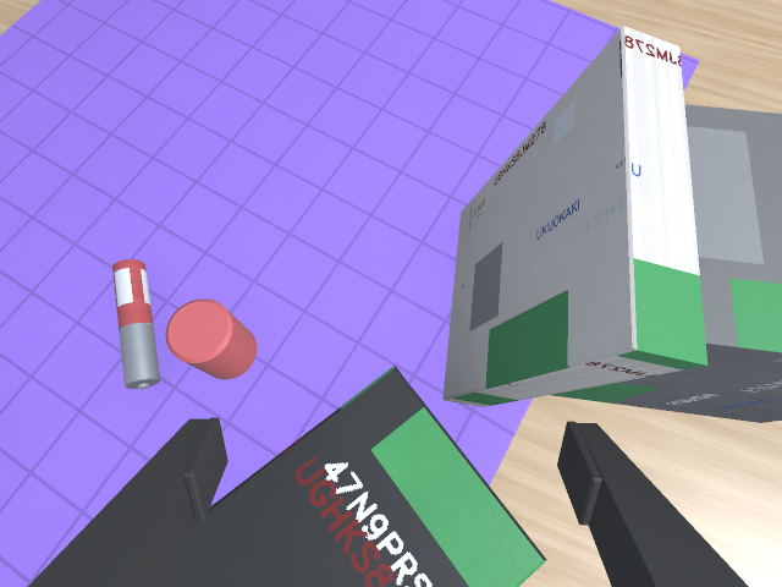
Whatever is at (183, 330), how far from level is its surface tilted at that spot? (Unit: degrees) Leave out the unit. 0
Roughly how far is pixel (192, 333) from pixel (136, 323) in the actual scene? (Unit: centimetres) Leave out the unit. 3.4
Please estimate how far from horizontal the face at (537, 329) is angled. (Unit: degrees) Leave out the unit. 74
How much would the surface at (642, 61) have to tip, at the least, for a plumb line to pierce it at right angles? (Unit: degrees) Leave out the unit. 16
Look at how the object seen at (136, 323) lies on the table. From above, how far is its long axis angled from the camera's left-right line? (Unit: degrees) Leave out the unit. 74
